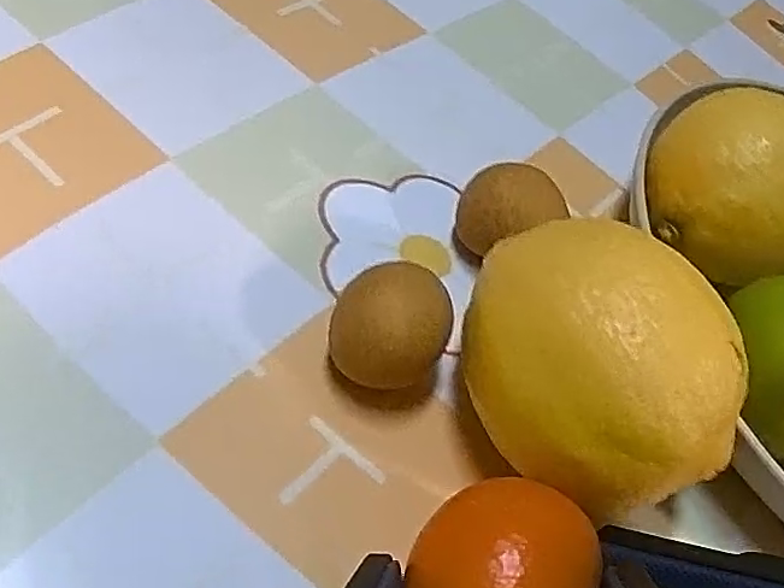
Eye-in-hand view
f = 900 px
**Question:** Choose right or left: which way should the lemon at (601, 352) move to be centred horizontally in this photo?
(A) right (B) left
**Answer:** B

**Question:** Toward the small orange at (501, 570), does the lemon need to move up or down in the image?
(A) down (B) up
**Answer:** A

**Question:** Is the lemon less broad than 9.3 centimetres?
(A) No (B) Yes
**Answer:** B

